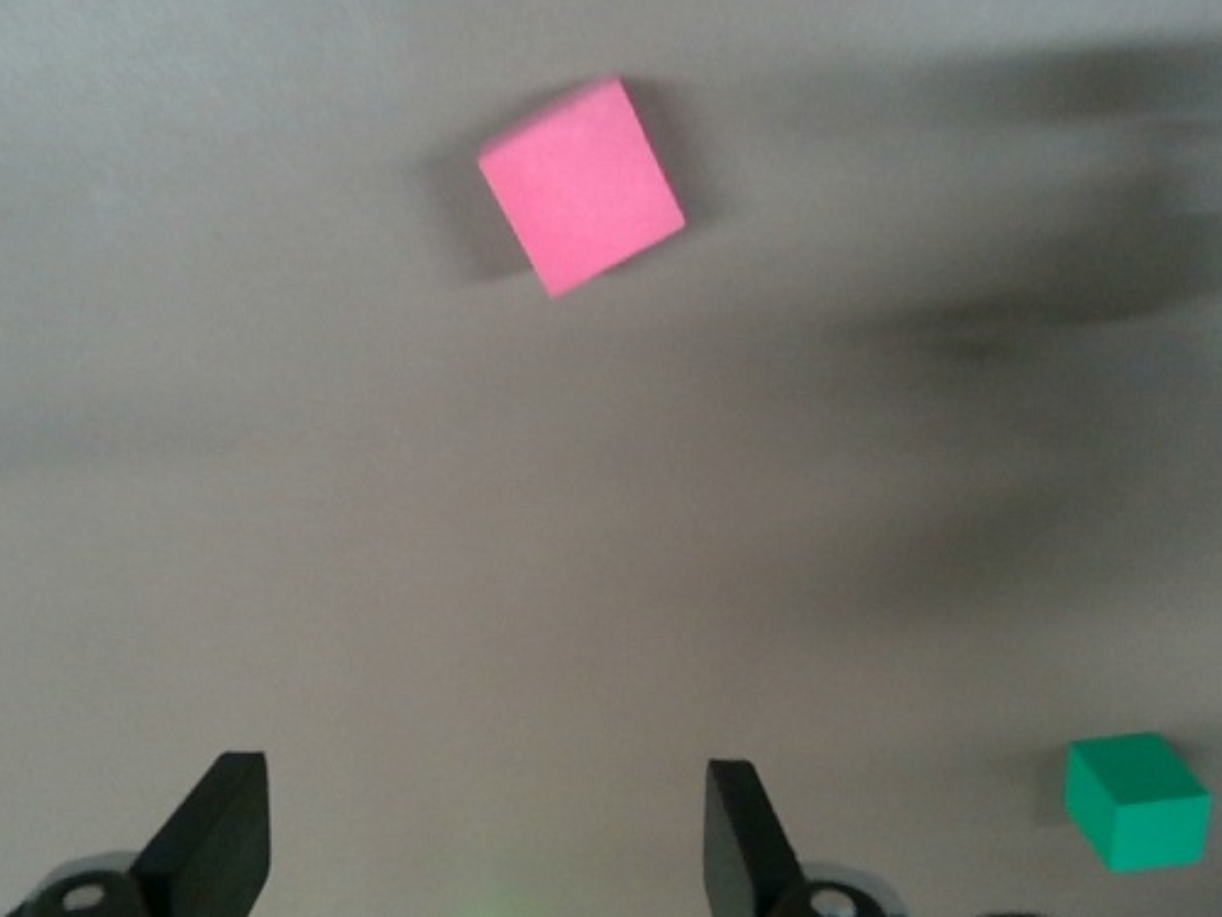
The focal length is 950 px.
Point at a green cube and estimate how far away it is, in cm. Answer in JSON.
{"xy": [1132, 795], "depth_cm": 50.3}
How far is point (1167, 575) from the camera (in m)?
0.494
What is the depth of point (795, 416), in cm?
45.4
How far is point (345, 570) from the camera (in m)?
0.486
